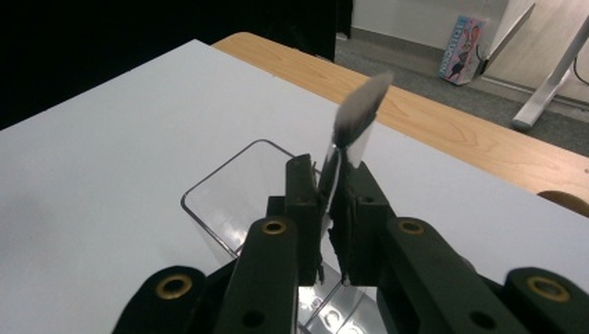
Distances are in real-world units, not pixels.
The distance from the spot at pixel <470, 162> to the spot at pixel <410, 117> is 88 millimetres.
Checking the spot at pixel <378, 217> against the spot at pixel <410, 117>, the farther from the camera turns out to be the spot at pixel <410, 117>.
In terms of distance to the camera, between the spot at pixel <311, 29> and the spot at pixel <485, 201> the larger belongs to the spot at pixel <311, 29>.
The depth at the spot at pixel <111, 196> is 295 millimetres.
Seen from the camera, of the spot at pixel <456, 93> and the spot at pixel <470, 162> the further one is the spot at pixel <456, 93>.
A string stretched from the spot at pixel <311, 29> to the spot at pixel <111, 196> would measure 1288 millimetres.
